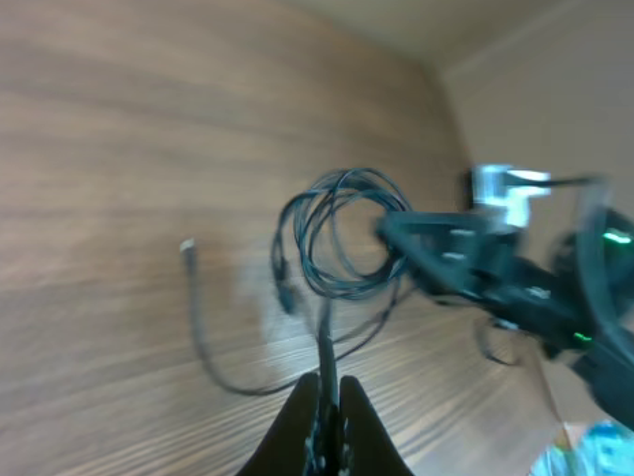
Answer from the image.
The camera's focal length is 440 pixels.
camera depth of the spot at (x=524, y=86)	877 mm
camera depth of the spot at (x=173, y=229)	404 mm
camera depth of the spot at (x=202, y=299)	402 mm
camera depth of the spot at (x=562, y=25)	826 mm
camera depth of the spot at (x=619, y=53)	763 mm
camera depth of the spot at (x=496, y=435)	671 mm
